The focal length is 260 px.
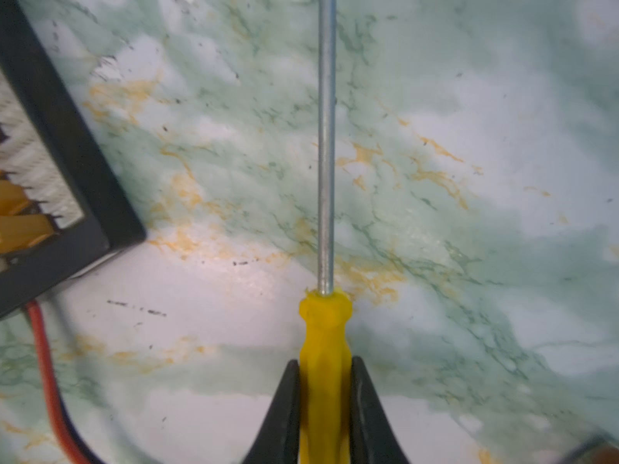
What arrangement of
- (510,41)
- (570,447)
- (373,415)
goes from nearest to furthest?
(373,415)
(510,41)
(570,447)

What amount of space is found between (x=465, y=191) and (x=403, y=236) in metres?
0.03

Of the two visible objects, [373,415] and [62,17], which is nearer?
[373,415]

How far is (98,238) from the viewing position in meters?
0.10

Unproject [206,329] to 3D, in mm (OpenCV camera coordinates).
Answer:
(-46, 41, 118)

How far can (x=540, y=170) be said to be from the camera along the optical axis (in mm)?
97

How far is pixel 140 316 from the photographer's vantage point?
0.393 ft

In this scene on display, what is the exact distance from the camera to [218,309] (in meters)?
0.12

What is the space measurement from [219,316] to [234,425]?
0.167ft

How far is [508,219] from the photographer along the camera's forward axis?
10.1 cm

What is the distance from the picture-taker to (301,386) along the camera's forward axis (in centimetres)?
8.4

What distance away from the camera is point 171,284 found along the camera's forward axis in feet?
0.38

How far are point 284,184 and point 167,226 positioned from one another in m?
0.05

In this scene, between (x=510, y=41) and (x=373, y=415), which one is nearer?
(x=373, y=415)

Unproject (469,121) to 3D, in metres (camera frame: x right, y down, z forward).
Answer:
(0.061, -0.040, 0.097)

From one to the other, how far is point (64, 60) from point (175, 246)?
8.1 cm

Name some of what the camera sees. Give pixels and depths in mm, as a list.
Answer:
- screwdriver [324,341]: 82 mm

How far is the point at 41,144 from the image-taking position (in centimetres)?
9.3
